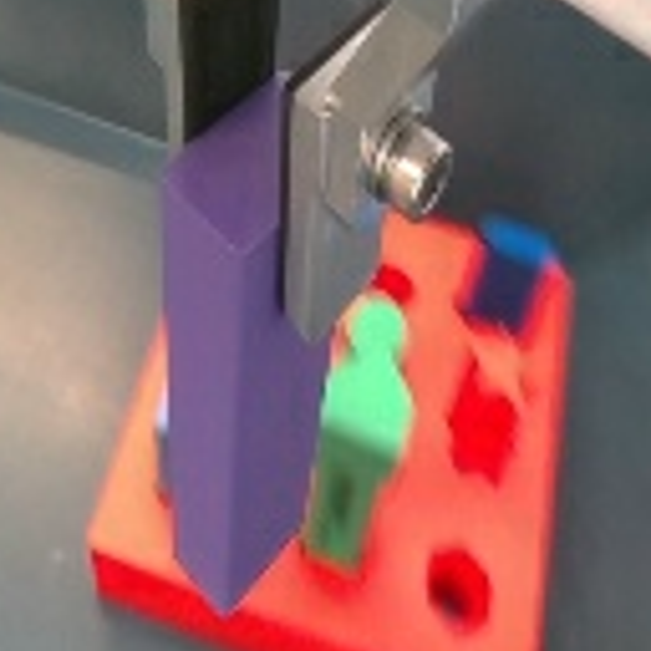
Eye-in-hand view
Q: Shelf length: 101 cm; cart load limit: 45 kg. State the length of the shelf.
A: The shelf is 101 cm long.
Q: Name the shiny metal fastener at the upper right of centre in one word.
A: Bolt
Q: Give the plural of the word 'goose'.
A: It is 'geese'.
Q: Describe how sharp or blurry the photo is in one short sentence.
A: The photo is low in resolution and fairly blurry, especially in the background.
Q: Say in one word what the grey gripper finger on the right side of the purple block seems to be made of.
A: Metal
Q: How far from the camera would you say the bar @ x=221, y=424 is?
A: 0.162 meters
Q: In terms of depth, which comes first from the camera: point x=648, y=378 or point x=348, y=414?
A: point x=348, y=414
